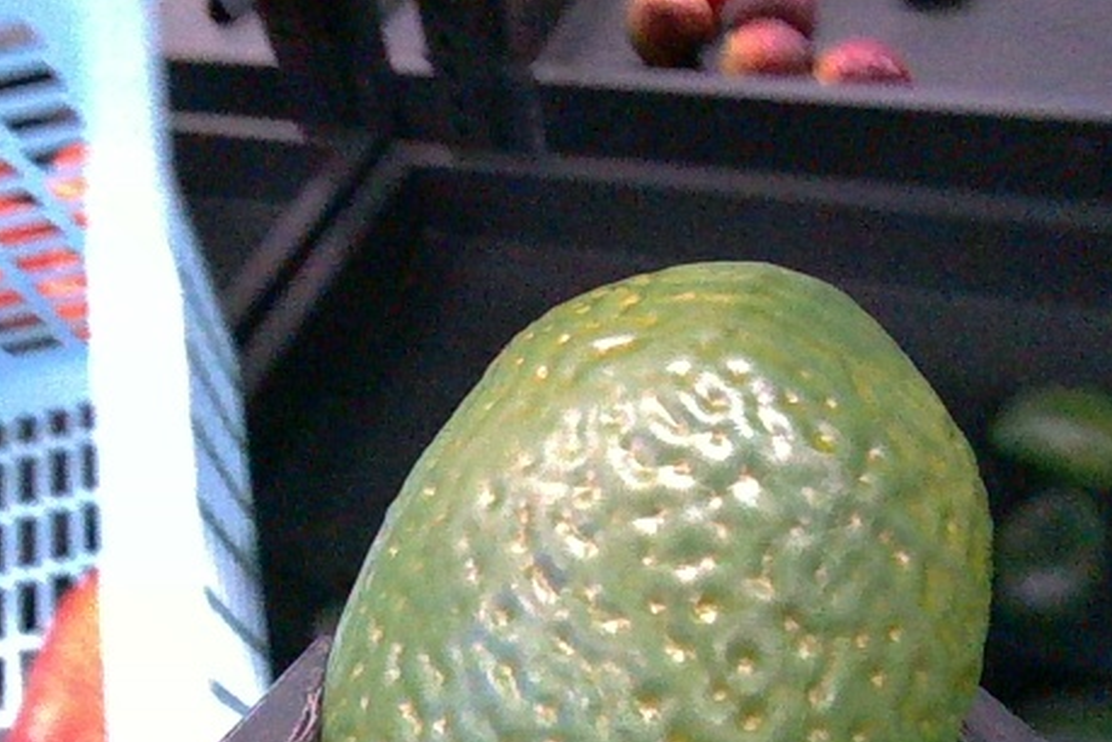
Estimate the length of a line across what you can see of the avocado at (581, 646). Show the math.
Actual size ≈ 5.4 cm
Opposite edges: (335, 646), (982, 646)
Apparent size = 982 - 335 = 647 px
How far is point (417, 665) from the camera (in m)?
0.074
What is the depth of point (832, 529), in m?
0.070
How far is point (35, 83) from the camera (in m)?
0.297
